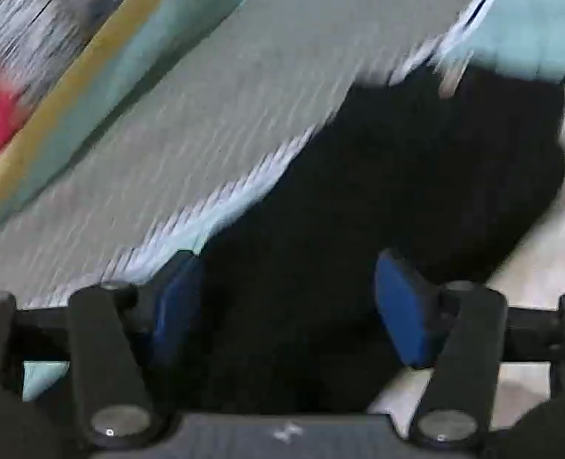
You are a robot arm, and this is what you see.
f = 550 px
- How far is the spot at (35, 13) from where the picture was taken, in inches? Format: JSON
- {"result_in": 18.9}
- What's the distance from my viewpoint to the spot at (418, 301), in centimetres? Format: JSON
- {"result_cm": 10.0}
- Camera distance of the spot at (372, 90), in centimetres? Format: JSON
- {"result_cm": 30.6}
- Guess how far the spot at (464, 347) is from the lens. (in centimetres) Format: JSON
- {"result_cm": 7.8}
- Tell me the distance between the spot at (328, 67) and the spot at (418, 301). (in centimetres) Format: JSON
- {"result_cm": 28.2}
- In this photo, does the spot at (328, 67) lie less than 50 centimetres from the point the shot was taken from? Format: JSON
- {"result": true}
